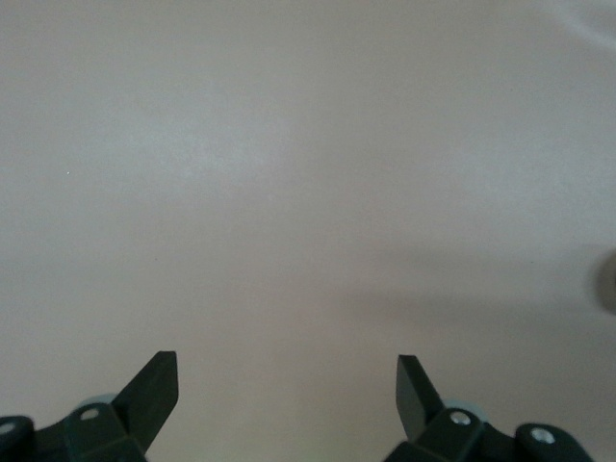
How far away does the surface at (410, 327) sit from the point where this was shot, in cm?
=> 64.5 centimeters
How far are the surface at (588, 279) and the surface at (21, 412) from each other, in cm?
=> 102.8 centimeters
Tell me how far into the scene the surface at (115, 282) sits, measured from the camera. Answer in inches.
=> 25.3 inches
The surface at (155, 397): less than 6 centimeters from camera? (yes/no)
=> no
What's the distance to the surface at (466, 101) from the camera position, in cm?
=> 60.9 centimeters
